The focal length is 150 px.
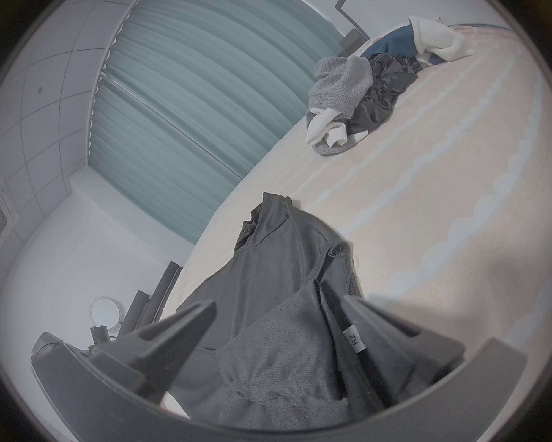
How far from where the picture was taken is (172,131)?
133.0cm

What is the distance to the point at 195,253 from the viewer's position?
96.2cm

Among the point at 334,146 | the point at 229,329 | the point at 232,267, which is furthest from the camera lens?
the point at 232,267

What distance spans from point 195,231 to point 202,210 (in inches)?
21.18

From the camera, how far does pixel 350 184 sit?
188 millimetres

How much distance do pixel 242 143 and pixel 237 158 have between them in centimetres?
17.2

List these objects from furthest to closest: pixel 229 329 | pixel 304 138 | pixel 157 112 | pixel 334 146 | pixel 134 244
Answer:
pixel 134 244 → pixel 157 112 → pixel 304 138 → pixel 334 146 → pixel 229 329

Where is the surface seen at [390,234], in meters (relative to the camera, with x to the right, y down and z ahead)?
(0.097, 0.011, 0.111)

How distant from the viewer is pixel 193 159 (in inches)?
60.93

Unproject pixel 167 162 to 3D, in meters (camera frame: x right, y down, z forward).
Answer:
(-1.325, -0.715, 1.577)

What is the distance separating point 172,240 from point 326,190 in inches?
108.96

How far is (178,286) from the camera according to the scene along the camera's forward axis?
811mm

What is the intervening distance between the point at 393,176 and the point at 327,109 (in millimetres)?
158

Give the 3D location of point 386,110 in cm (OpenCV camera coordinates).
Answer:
(18.5, -18.6, 18.9)

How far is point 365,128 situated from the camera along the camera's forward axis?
0.21m

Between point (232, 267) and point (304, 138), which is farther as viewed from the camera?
point (304, 138)

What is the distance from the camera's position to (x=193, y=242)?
2.53 metres

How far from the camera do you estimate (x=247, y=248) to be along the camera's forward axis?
30.2cm

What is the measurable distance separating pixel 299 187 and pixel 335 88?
0.19 meters

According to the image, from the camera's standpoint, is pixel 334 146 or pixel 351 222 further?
pixel 334 146

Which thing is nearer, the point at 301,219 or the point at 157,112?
the point at 301,219

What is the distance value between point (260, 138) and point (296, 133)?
0.78 metres

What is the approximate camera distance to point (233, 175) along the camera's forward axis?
1649 millimetres
